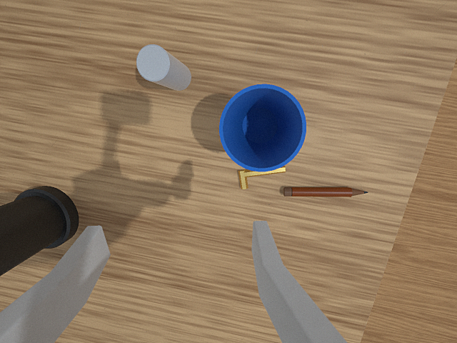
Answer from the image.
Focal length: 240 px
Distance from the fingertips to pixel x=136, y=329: 35.4 centimeters.
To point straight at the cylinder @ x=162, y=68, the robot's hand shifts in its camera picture up.
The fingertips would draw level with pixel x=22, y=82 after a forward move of 25.0 centimeters.
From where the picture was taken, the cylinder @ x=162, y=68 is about 22.4 centimeters away.
